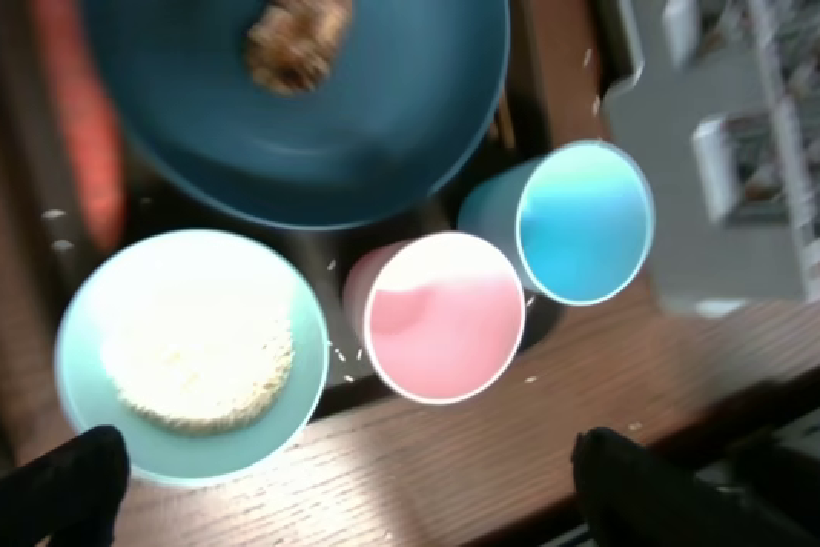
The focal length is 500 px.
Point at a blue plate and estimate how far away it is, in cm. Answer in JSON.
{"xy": [307, 123], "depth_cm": 27.7}
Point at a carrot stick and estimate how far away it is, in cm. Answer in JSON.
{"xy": [92, 123], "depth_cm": 23.0}
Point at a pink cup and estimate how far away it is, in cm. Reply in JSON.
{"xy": [444, 314], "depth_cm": 26.8}
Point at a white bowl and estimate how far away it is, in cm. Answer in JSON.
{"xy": [191, 354], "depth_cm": 25.6}
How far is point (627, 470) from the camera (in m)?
0.08
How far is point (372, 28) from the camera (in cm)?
28.0
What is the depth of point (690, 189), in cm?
30.1
